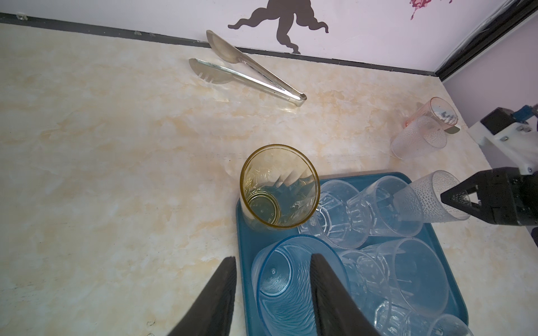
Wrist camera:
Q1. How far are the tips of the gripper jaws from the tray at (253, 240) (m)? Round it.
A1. The gap is 0.21 m.

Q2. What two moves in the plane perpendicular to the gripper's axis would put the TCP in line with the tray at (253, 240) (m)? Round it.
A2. You'd move 0.03 m left and 0.14 m down.

